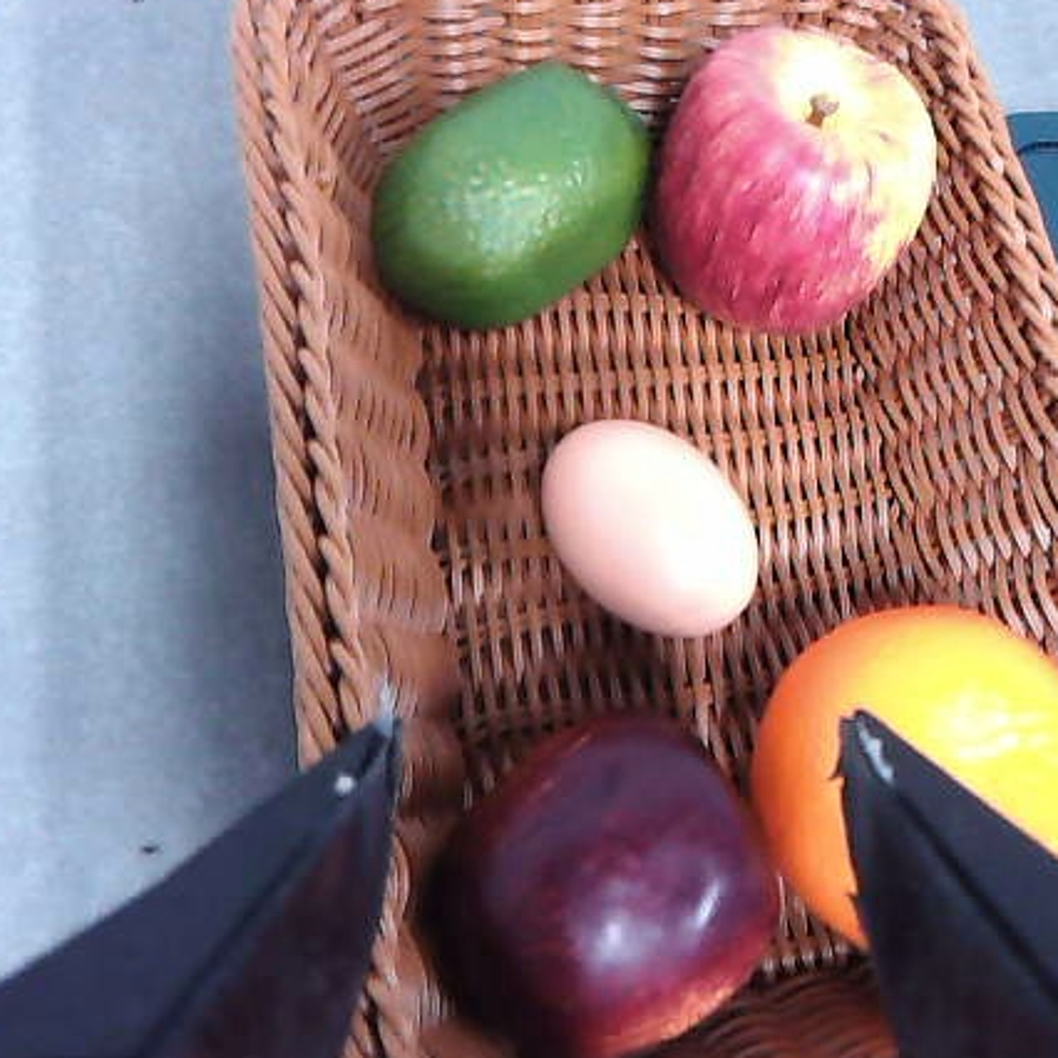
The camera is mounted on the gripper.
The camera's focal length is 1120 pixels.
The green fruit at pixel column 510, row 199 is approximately 5.2 cm in width.
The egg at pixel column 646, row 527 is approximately 6.0 cm in width.
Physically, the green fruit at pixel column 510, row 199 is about 7.6 cm in length.
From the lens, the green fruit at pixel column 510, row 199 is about 26.9 cm away.
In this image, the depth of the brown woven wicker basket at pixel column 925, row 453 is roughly 31.4 cm.
